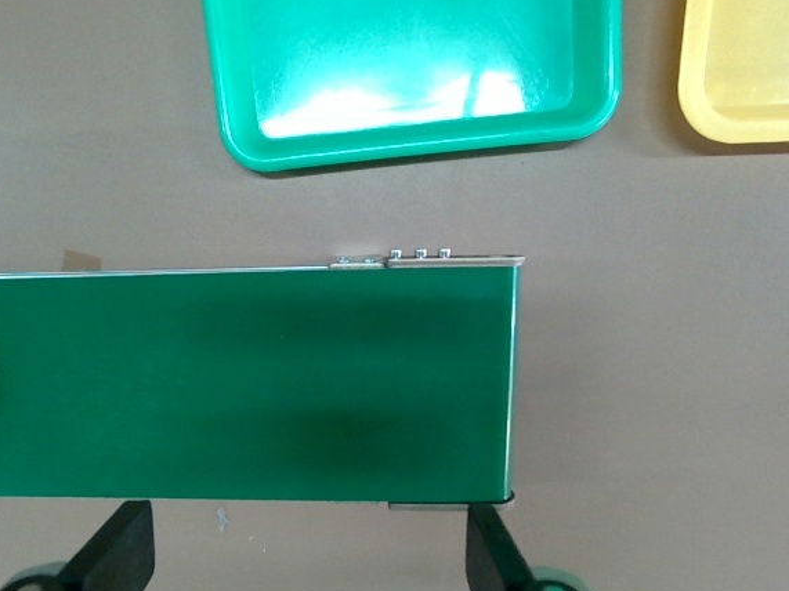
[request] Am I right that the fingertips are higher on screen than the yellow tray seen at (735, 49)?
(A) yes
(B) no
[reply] B
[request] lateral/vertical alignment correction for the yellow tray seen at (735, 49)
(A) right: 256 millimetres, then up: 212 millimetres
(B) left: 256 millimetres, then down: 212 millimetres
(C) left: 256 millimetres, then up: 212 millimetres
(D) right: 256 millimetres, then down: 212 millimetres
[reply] A
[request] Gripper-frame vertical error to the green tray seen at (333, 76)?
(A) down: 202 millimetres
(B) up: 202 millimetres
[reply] B
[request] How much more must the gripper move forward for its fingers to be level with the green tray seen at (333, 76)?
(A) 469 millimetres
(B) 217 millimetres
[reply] B
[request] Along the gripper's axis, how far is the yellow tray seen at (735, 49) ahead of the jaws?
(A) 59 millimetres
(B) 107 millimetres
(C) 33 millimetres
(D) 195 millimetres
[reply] D
